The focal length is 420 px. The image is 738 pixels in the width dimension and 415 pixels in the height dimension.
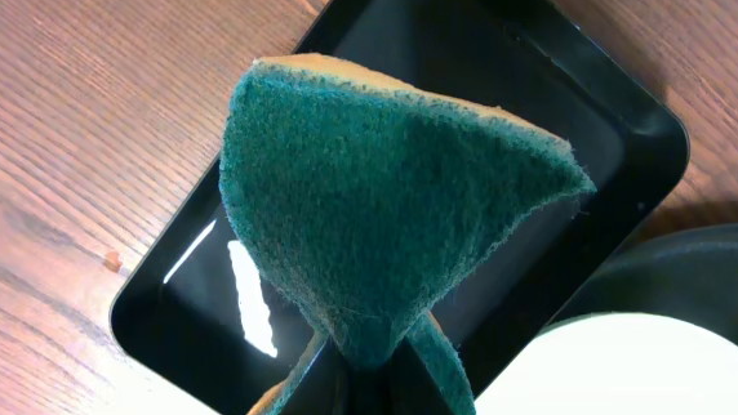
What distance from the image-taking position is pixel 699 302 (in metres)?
0.264

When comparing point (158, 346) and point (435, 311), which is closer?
point (158, 346)

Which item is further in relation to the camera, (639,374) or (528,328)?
(639,374)

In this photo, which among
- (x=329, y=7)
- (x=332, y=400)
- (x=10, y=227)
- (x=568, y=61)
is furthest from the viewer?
(x=10, y=227)

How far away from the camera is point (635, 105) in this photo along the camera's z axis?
21.4cm

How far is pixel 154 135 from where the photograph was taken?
24.0 centimetres

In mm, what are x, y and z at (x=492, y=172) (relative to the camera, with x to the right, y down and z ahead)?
(21, -6, 72)

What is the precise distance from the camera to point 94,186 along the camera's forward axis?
245 millimetres

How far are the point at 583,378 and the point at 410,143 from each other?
265 mm

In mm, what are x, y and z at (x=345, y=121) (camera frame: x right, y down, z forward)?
(-4, -15, 72)

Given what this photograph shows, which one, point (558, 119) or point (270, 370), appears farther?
point (270, 370)

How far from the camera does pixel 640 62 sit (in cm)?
23.7

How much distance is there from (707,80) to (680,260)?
0.108 metres

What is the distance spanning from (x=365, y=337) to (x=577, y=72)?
0.707ft

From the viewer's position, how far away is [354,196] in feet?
0.234

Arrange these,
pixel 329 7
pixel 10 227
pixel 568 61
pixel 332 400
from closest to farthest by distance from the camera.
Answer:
1. pixel 332 400
2. pixel 329 7
3. pixel 568 61
4. pixel 10 227

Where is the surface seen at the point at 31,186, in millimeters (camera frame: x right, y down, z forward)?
(-200, -13, 244)

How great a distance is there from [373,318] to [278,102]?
42 millimetres

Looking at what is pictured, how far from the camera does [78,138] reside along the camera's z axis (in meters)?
0.239

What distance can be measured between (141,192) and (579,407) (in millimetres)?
308

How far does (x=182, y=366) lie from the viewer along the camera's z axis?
23.4 centimetres

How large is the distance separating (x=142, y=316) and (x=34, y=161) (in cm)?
11.2

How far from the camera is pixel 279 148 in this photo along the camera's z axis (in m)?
0.075
